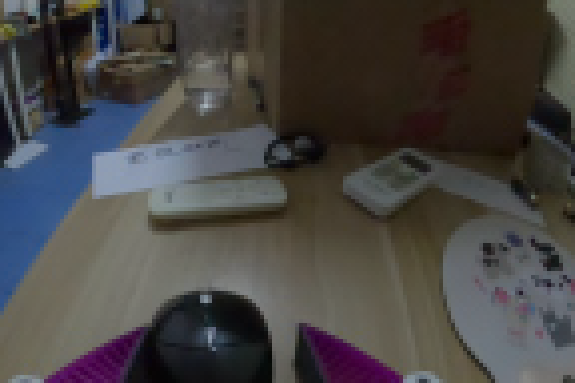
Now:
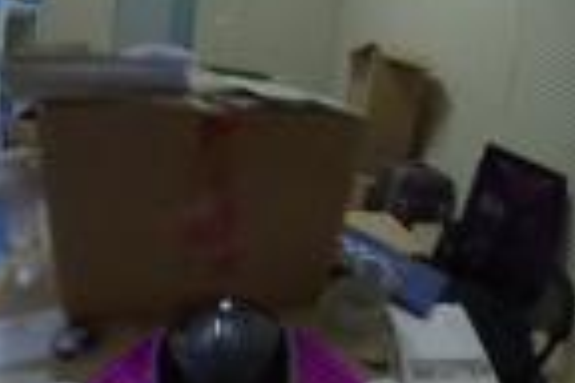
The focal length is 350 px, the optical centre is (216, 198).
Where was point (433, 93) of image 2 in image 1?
[551, 25]
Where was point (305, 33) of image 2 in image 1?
out of view
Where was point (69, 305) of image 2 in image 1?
[284, 115]
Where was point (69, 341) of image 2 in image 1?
[287, 151]
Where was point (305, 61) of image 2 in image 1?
out of view
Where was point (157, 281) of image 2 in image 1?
[392, 89]
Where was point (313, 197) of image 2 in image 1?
[521, 33]
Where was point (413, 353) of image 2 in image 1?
out of view
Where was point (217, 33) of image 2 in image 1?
out of view
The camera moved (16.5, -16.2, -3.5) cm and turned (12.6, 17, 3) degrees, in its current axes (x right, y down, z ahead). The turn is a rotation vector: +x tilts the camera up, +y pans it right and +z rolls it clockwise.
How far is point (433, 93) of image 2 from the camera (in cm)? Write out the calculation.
Same point in image 1: (551, 25)
Lens distortion: too large to triangulate
Depth by eye ≈ 193.4 cm
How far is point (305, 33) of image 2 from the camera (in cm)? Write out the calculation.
Same point in image 1: out of view, so can't triangulate
Depth by eye ≈ 357.4 cm
